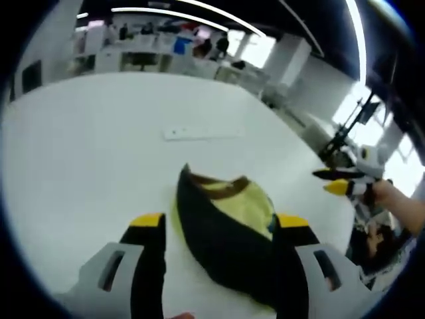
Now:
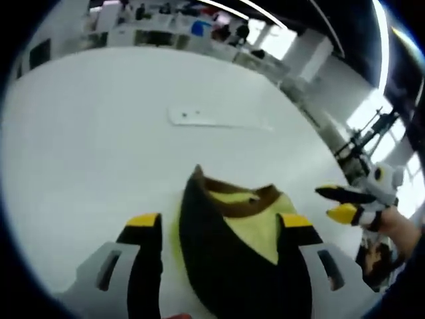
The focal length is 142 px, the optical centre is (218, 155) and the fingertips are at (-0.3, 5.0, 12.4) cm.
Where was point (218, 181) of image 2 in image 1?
[201, 176]
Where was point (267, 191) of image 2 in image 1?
[240, 179]
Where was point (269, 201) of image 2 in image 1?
[241, 187]
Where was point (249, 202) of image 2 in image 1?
[226, 189]
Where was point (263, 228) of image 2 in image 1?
[239, 207]
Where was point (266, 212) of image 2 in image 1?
[239, 194]
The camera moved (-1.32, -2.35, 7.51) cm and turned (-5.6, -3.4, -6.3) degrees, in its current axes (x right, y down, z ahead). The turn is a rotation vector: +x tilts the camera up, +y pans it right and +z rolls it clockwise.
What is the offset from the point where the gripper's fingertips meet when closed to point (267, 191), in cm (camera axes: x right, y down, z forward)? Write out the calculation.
Match in image 1: (240, 179)
Lens distortion: small
Without the rotation = (240, 179) rotated by (5.6, 3.4, 6.3) degrees = (246, 168)
Shift in y = 168 - 191 = -23 px
Pixels from centre = 168 - 155 = 13 px
Depth = (focal length * move down - pixels from centre * move ahead) / shift = (142 * (-2.35) - 13 * 7.51) / (-23) = (-333.7 - 97.63) / (-23) = -431.33 / (-23) = 18.8 cm
Right of the camera ≈ 7.1 cm
Down from the camera ≈ 5.1 cm
From the fingertips = (right, down, depth) - fingertips = (7.1, 5.1, 18.8) - (-0.3, 5.0, 12.4) = (7.4, 0.1, 6.4) cm
Between the fingers? no
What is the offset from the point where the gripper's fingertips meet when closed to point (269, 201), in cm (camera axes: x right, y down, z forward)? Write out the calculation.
Match in image 1: (241, 187)
Lens distortion: small
Without the rotation = (241, 187) rotated by (5.6, 3.4, 6.3) degrees = (246, 176)
Shift in y = 176 - 201 = -25 px
Pixels from centre = 176 - 155 = 21 px
Depth = (focal length * move down - pixels from centre * move ahead) / shift = (142 * (-2.35) - 21 * 7.51) / (-25) = (-333.7 - 157.71) / (-25) = -491.41 / (-25) = 19.7 cm
Right of the camera ≈ 7.9 cm
Down from the camera ≈ 6.9 cm
From the fingertips = (right, down, depth) - fingertips = (7.9, 6.9, 19.7) - (-0.3, 5.0, 12.4) = (8.2, 1.9, 7.3) cm
Between the fingers? no
